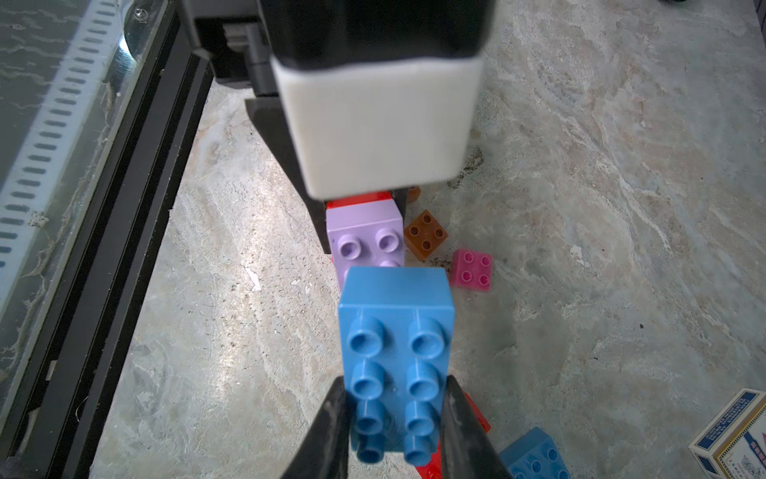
[request] Which wording, closer to or farther from, turns 'the orange brick near [427, 235] is ___ the lens than the oblong blue studded plastic brick near [365, 331]' into a correct statement?
[reply] farther from
[request] Subtracting the camera distance of the orange brick near [427, 235] from that of the oblong blue studded plastic brick near [365, 331], is the result positive or negative?
[reply] negative
[request] When sorting by increasing size, is it an error if the oblong blue studded plastic brick near [365, 331] comes earlier than the small pink brick near [472, 263]?
[reply] no
[request] Which of the oblong blue studded plastic brick near [365, 331] or the small pink brick near [472, 263] would be the wrong answer to 'which is smaller in real life?'
[reply] the small pink brick
